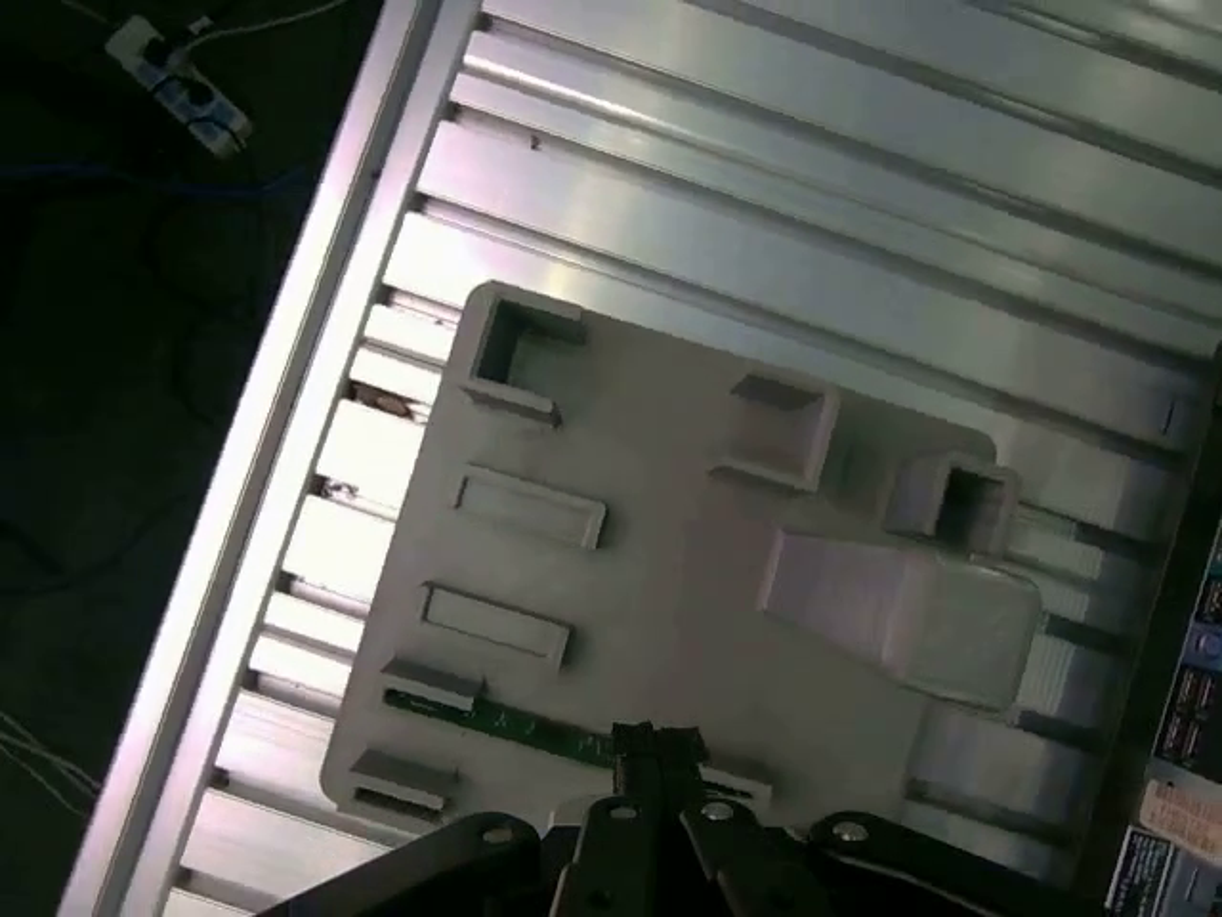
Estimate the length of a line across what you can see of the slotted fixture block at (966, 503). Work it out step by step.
Real size ≈ 4.2 cm
Edge pixels: (893, 483), (1013, 516)
Size in the image = √((1013 − 893)² + (516 − 483)²) = 124 px
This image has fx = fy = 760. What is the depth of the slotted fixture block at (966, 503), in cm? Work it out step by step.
Distance from the camera = focal length × real size / size in the image = 760 × 4.2 / 124 = 25.7 cm
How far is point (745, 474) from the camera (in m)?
0.264
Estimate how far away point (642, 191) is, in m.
0.304
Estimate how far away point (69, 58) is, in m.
1.107
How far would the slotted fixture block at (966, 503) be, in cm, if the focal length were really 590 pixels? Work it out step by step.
Distance from the camera = focal length × real size / size in the image = 590 × 4.2 / 124 = 20.0 cm
